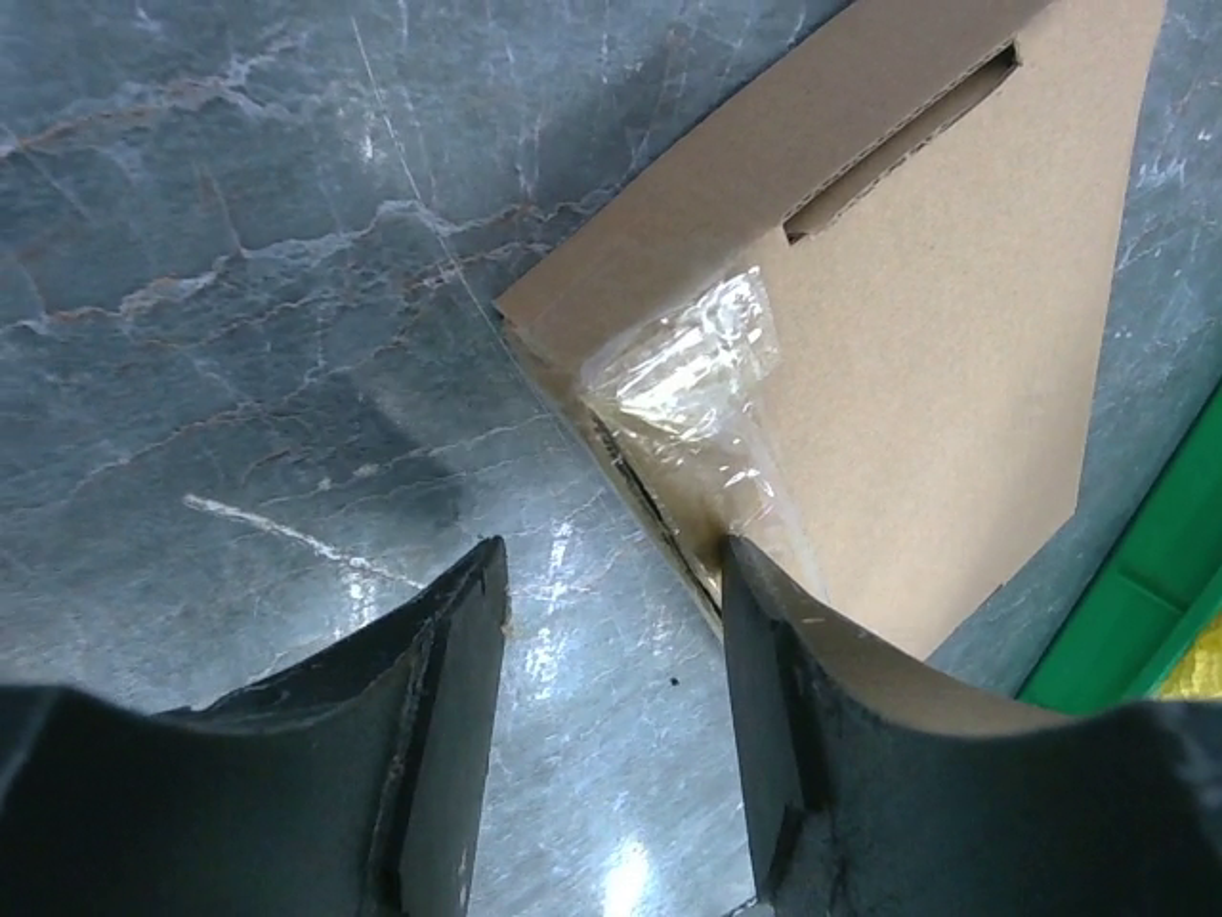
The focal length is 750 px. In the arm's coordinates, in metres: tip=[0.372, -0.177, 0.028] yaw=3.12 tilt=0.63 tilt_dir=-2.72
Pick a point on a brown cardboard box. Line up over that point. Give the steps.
Brown cardboard box: pixel (919, 176)
Where the gripper would land: (558, 503)
Gap right in the image ≈ 0.049 m
Gap up in the image ≈ 0.070 m
Image right, in the arm's axes = (cos(yaw), sin(yaw)) = (cos(3.12), sin(3.12)) = (-1.000, 0.022)
Image up, in the arm's axes = (-sin(yaw), cos(yaw)) = (-0.022, -1.000)
Move = gap right · image right + gap up · image up = 0.049 · (-1.000, 0.022) + 0.070 · (-0.022, -1.000) = (-0.051, -0.069) m
Goal = tip + move = (0.372, -0.177) + (-0.051, -0.069) = (0.321, -0.246) m
Length of the move = √((-0.051)² + (-0.069)²) = 0.086 m
Already lined up (within 0.02 m)? 0.086 ≥ 0.02, so no
